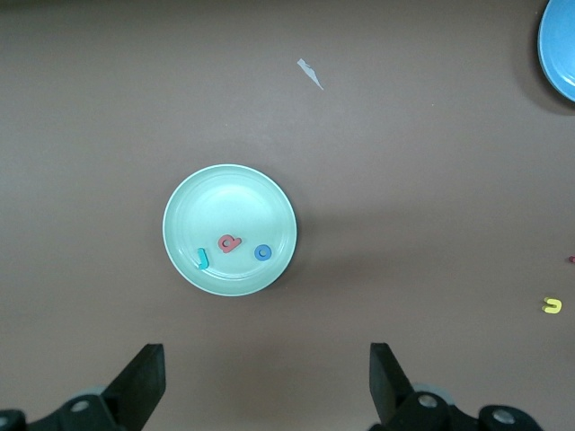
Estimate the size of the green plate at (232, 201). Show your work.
Actual span: about 19.8 cm
Opposite edges: (163, 230), (296, 230)
Span in the image = 296 - 163 = 133 px
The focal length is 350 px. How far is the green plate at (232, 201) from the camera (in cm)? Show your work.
Depth = focal length * actual span / span in the image = 350 * 19.8 / 133 = 52.1 cm
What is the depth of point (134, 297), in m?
0.56
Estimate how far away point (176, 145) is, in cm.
52.1
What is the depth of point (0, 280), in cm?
55.7
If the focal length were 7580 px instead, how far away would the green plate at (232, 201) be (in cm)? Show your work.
Depth = focal length * actual span / span in the image = 7580 * 19.8 / 133 = 1128.5 cm
